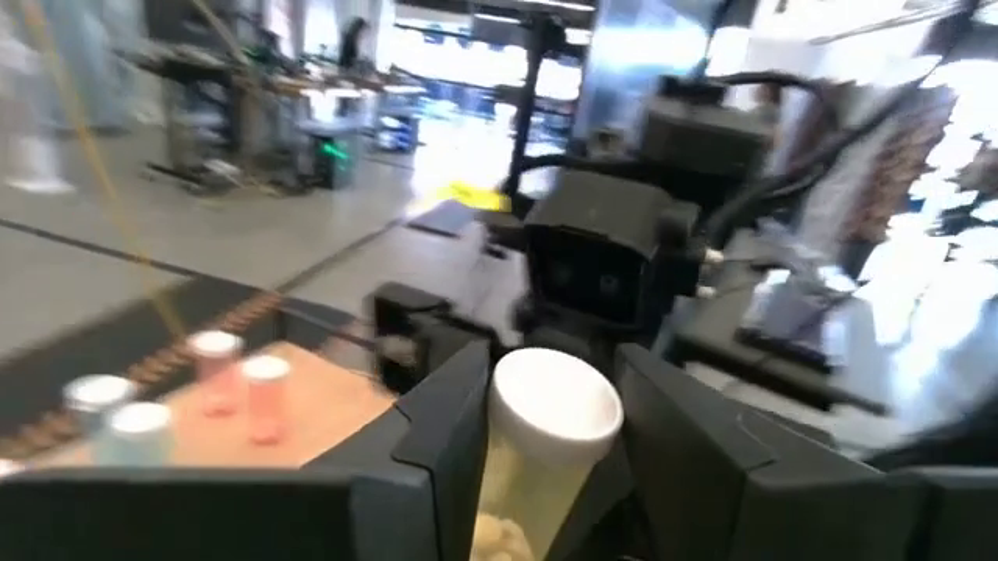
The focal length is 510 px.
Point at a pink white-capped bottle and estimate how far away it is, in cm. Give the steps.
Location: (215, 345)
Edges: (215, 331), (215, 415)
Span in the image = 415 - 331 = 84 px
Actual span ≈ 6.7 cm
Depth = focal length × actual span / span in the image = 510 × 6.7 / 84 = 40.7 cm
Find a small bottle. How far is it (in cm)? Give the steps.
Location: (555, 410)
Edges: (489, 451), (596, 463)
Span in the image = √((596 - 489)² + (463 - 451)²) = 108 px
Actual span ≈ 2.0 cm
Depth = focal length × actual span / span in the image = 510 × 2.0 / 108 = 9.4 cm
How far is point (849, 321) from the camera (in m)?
1.01
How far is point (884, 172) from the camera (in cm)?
413.1
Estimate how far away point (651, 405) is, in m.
0.08
